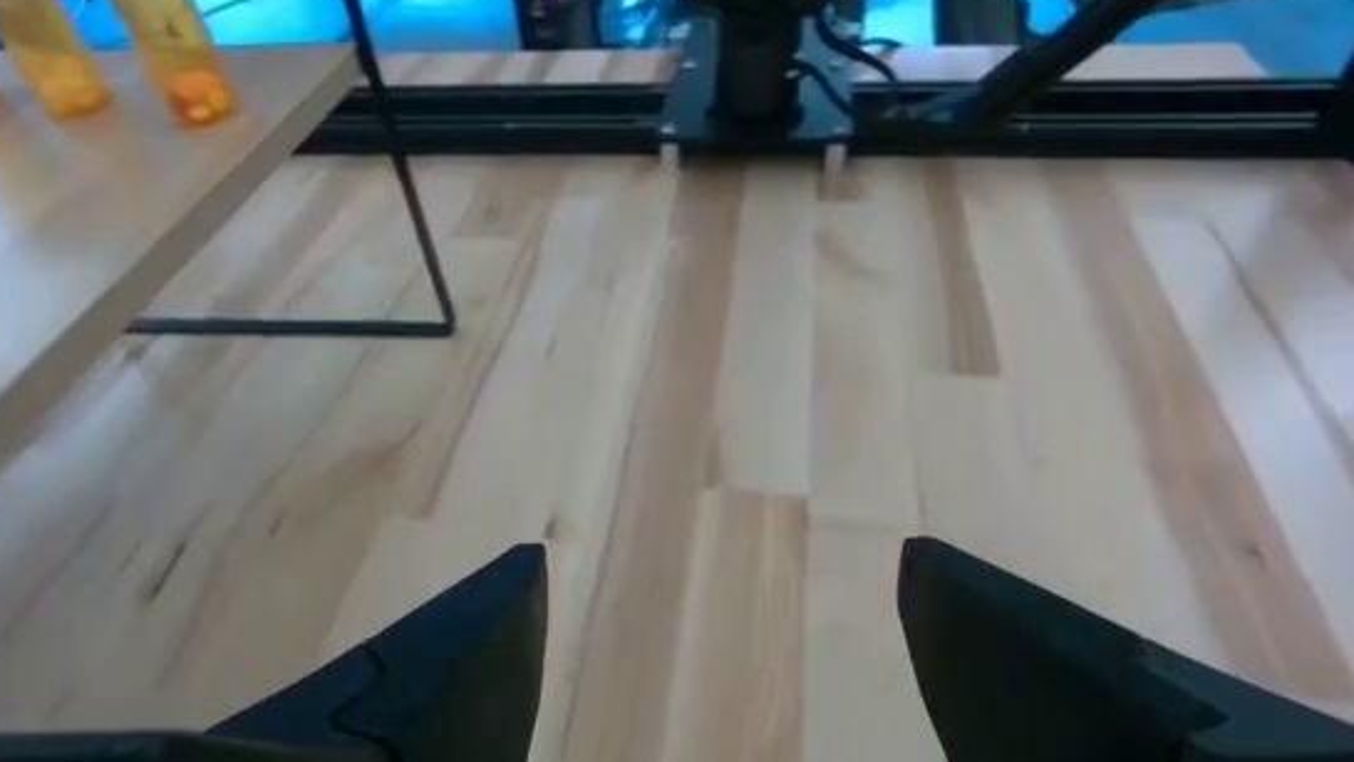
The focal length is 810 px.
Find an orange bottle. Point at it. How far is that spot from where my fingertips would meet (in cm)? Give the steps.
Where the fingertips would meet: at (722, 577), depth ≈ 11.0 cm
Orange bottle: at (179, 58), depth ≈ 26.6 cm
Ahead = object depth - fingertip depth = 26.6 - 11.0 = 15.6 cm
Right of the fingertips ≈ -16.7 cm
Down from the fingertips ≈ -14.6 cm
Distance = √(ahead² + right² + down²) = √(15.6² + (-16.7)² + (-14.6)²) = 27.1 cm
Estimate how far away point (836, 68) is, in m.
0.56
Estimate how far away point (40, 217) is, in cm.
23.8
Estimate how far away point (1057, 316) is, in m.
0.41
